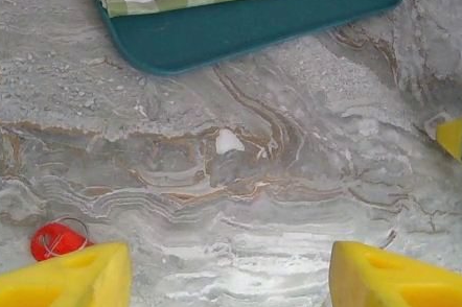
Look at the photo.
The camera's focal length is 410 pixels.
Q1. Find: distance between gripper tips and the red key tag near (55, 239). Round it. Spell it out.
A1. Sixteen centimetres

